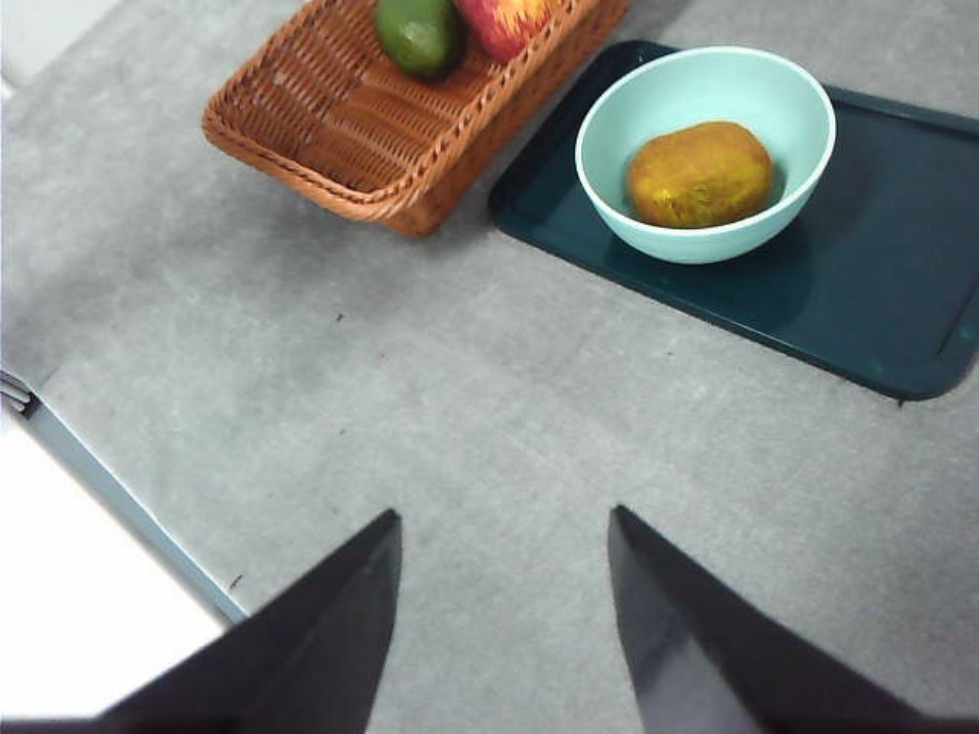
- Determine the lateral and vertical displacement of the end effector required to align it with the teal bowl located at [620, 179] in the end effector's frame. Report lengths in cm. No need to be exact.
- The gripper should go 6cm right and 3cm up.
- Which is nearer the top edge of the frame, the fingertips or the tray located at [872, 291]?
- The tray located at [872, 291] is nearer the top of the frame than the fingertips.
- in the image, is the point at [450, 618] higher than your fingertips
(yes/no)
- No.
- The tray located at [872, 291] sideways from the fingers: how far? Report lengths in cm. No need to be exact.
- Close to 18cm right.
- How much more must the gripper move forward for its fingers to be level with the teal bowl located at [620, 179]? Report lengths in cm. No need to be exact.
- The teal bowl located at [620, 179]: 28cm.
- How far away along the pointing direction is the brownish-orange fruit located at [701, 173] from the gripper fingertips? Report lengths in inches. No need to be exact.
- Still 10in.
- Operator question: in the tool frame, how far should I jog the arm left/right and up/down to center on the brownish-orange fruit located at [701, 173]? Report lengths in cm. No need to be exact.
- You'd move 10cm right and 4cm up.
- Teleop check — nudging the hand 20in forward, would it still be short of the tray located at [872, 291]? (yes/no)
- No
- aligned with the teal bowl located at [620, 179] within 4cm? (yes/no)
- No
